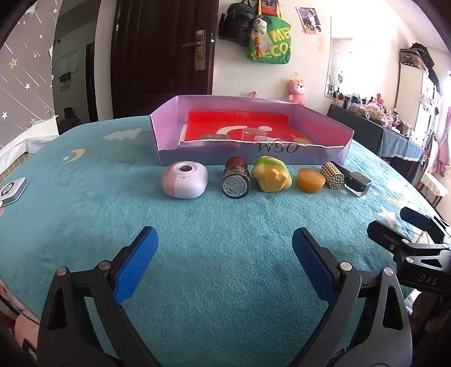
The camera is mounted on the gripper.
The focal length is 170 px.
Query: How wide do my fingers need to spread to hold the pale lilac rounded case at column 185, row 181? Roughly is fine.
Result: approx. 4 cm
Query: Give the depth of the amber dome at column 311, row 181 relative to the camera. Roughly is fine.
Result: approx. 18 cm
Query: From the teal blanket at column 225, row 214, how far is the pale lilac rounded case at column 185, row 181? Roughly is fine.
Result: approx. 5 cm
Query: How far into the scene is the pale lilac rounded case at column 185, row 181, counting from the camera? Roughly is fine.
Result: approx. 16 cm
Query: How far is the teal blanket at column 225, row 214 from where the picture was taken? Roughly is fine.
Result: approx. 15 cm
